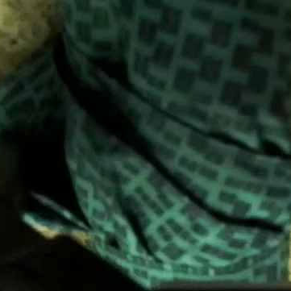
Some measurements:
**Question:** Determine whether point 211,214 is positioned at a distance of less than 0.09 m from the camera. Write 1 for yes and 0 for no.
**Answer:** 0

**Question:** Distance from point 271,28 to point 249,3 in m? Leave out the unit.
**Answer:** 0.008

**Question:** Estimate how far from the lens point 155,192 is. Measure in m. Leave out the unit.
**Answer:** 0.142

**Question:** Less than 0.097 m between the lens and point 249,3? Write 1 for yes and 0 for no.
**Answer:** 0

